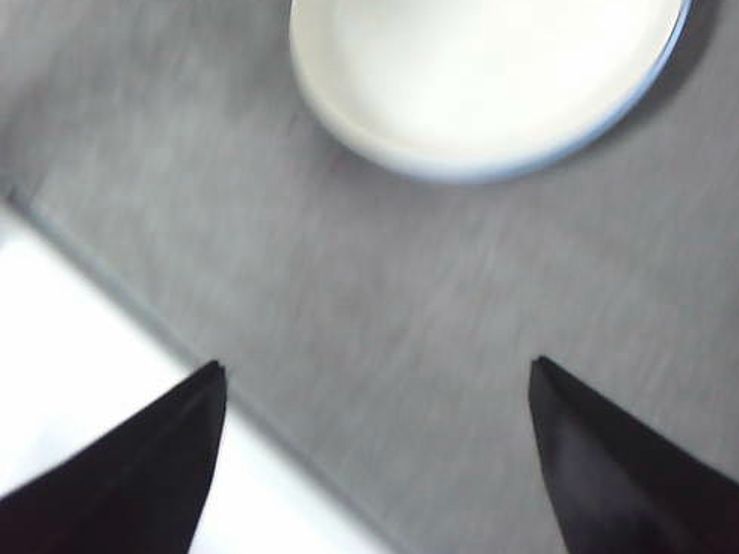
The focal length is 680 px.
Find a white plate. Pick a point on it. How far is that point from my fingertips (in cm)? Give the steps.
Where the fingertips would meet: at (380, 382), depth ~ 12.3 cm
White plate: at (491, 5), depth ~ 37.2 cm
Forward = object depth - fingertip depth = 37.2 - 12.3 = 24.9 cm
Right of the fingertips ~ 6.3 cm
Down from the fingertips ~ -14.6 cm
Distance = sqrt(forward**2 + right**2 + down**2) = sqrt(24.9**2 + 6.3**2 + (-14.6)**2) = 29.5 cm
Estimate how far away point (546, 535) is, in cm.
29.9
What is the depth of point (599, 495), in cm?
9.2
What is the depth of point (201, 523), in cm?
36.6
